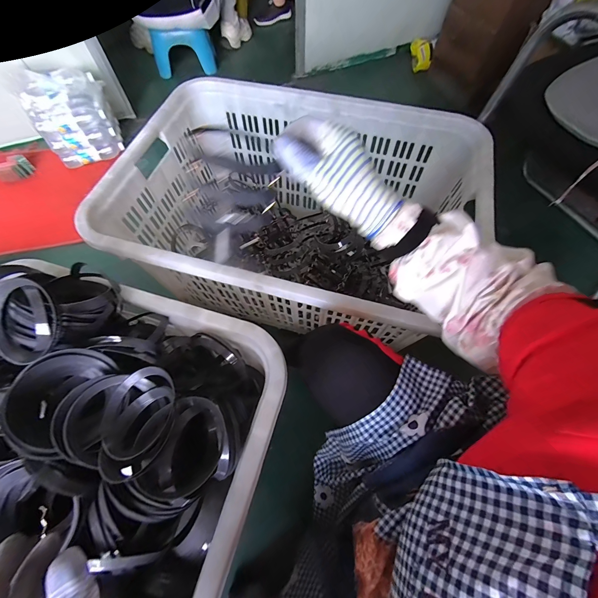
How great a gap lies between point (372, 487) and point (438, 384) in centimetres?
17.0

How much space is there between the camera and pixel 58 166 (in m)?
1.168

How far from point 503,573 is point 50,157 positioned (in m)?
1.701

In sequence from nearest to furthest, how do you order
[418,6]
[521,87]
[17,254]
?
[521,87] < [17,254] < [418,6]

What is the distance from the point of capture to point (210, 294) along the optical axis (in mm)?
701

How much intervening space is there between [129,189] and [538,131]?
0.968 metres

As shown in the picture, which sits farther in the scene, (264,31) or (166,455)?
(264,31)

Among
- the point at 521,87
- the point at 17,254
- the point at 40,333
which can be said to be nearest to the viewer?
the point at 40,333

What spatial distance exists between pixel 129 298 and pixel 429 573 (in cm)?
52.2

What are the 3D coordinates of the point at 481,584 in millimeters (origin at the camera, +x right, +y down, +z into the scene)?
(112, 175, 172)

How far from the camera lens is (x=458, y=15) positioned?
1163mm

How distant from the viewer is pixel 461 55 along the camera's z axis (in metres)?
1.202

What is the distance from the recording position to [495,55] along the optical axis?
3.496 feet

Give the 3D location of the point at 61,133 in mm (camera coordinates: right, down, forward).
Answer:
(-895, -623, 1063)

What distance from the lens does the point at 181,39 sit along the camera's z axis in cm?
130.2

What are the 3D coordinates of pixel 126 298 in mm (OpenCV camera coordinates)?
(-298, 0, 488)

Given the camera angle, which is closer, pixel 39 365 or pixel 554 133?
pixel 39 365

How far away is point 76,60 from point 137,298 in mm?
1214

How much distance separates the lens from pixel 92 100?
3.502 feet

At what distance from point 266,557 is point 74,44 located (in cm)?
174.2

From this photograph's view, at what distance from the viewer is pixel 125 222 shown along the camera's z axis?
0.667 m

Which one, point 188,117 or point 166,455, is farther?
point 188,117

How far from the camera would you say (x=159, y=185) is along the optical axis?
0.745 m
